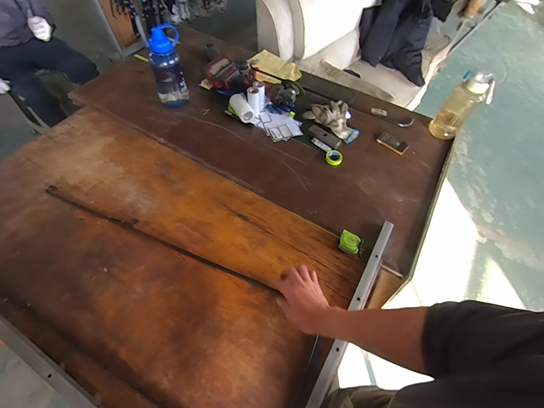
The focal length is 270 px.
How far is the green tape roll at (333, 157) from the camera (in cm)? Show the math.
Edge pixels: (325, 158), (343, 158)
Physical size ≈ 6.1 cm
Size in pixels = 343 − 325 = 18 px
Depth = focal length × physical size ÷ size in pixels = 270 × 6.1 ÷ 18 = 91.5 cm
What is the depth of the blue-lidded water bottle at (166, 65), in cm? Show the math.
Edge pixels: (159, 24), (174, 107)
Physical size ≈ 30.4 cm
Size in pixels = √((174 − 159)² + (107 − 24)²) = 84 px
Depth = focal length × physical size ÷ size in pixels = 270 × 30.4 ÷ 84 = 97.7 cm
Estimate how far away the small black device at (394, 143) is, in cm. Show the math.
Edge pixels: (378, 135), (406, 150)
Physical size ≈ 11.4 cm
Size in pixels = √((406 − 378)² + (150 − 135)²) = 32 px
Depth = focal length × physical size ÷ size in pixels = 270 × 11.4 ÷ 32 = 96.2 cm
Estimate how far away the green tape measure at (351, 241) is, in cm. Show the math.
Edge pixels: (339, 237), (359, 248)
Physical size ≈ 6.3 cm
Size in pixels = √((359 − 339)² + (248 − 237)²) = 23 px
Depth = focal length × physical size ÷ size in pixels = 270 × 6.3 ÷ 23 = 74.0 cm
